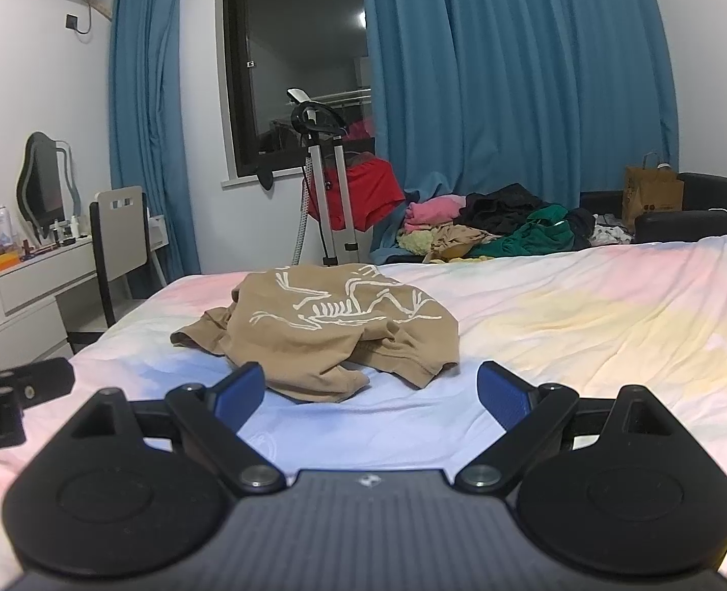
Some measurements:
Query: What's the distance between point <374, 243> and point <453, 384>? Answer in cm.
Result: 119.9 cm
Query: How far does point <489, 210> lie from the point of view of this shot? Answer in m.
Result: 1.327 m
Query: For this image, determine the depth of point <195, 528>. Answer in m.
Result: 0.044 m
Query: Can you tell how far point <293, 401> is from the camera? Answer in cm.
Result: 35.7 cm
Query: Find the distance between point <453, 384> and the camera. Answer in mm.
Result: 367 mm
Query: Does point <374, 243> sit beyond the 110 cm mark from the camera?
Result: Yes
